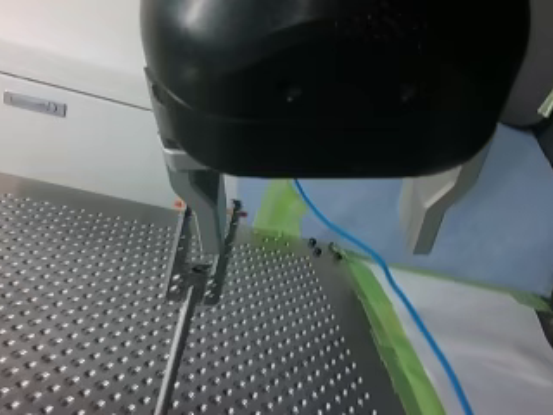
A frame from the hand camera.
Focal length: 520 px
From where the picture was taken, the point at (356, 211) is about 965 mm away.
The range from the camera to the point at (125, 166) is 1117 mm.
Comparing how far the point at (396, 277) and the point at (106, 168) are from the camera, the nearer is the point at (396, 277).
